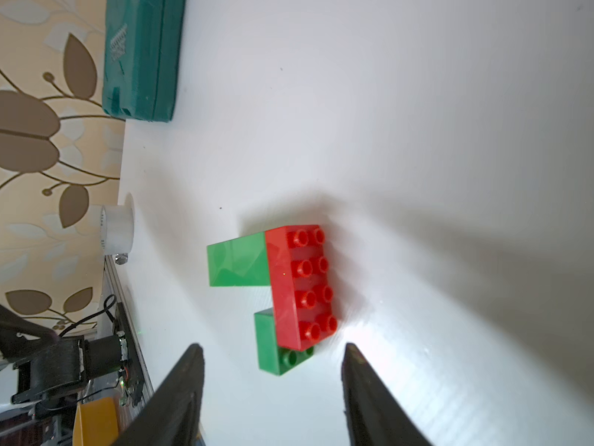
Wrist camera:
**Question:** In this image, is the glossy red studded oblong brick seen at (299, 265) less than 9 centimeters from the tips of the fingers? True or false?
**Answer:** True.

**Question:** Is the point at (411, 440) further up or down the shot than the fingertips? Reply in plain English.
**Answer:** The point at (411, 440) is further down in the shot.

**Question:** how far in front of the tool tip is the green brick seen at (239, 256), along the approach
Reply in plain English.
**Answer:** The green brick seen at (239, 256): 8.0 centimeters.

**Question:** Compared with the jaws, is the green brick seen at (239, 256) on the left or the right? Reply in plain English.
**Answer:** Should be left.

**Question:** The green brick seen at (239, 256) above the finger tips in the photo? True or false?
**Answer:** True.

